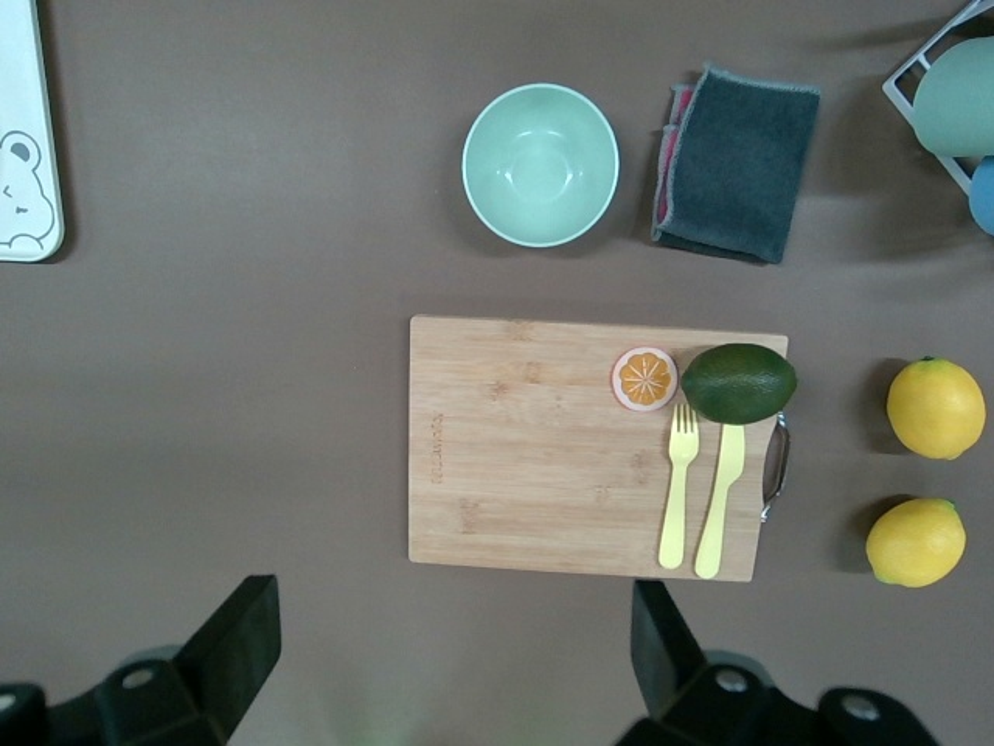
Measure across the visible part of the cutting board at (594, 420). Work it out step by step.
Physical span ≈ 23.8 cm
Endpoints: (587, 573), (599, 324)
Span in the image = √((599 - 587)² + (573 - 324)²) = 249 px
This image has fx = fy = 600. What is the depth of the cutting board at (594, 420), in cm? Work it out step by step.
Depth = focal length × physical span / span in the image = 600 × 23.8 / 249 = 57.3 cm
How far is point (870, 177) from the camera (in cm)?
49.7
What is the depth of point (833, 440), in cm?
54.4
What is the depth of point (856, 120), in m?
0.49
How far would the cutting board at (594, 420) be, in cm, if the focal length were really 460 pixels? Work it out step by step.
Depth = focal length × physical span / span in the image = 460 × 23.8 / 249 = 44.0 cm
